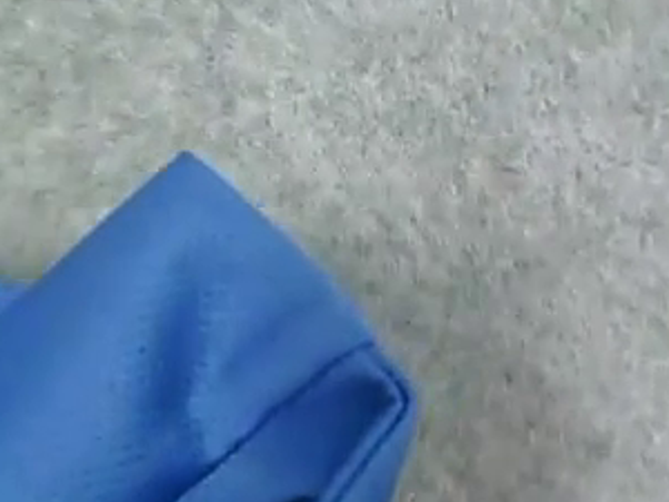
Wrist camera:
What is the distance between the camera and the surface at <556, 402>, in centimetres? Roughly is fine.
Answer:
About 25 centimetres from the camera.
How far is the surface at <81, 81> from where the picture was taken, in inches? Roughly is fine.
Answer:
9 inches, roughly.
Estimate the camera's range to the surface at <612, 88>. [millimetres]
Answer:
Estimated at 296 millimetres.
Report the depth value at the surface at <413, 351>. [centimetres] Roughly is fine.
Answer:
Roughly 24 centimetres.
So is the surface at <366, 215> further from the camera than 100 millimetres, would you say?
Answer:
yes
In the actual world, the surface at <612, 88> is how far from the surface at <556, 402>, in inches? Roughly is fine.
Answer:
Best guess: 4 inches.
